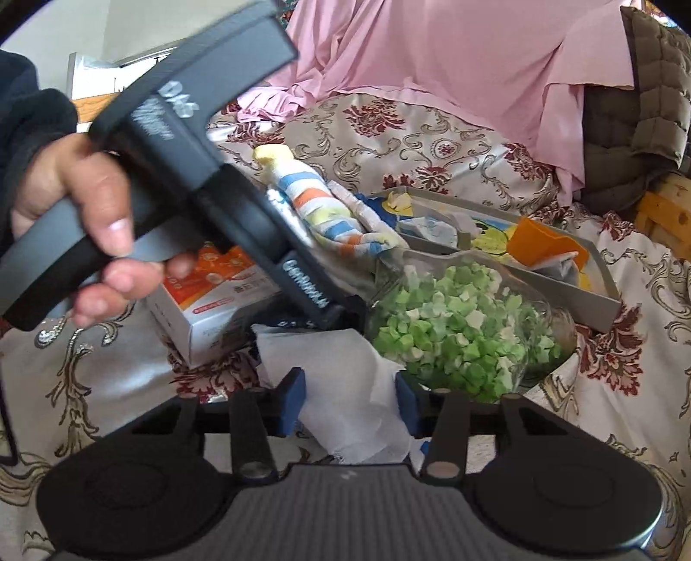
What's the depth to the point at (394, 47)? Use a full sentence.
The estimated depth of the point at (394, 47) from the camera is 838 mm.
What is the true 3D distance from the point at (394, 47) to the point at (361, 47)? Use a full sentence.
Measured point to point, the point at (394, 47) and the point at (361, 47) are 115 mm apart.
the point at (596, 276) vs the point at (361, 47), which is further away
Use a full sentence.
When the point at (596, 276) and the point at (361, 47) are compared by camera distance, the farther is the point at (361, 47).
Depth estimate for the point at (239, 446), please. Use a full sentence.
The depth of the point at (239, 446) is 63 mm.
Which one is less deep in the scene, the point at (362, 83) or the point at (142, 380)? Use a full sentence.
The nearer to the camera, of the point at (362, 83) and the point at (142, 380), is the point at (142, 380).
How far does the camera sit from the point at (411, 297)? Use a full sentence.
The camera sees the point at (411, 297) at a depth of 224 mm.
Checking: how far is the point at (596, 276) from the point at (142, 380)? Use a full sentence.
The distance of the point at (596, 276) from the point at (142, 380) is about 500 mm.
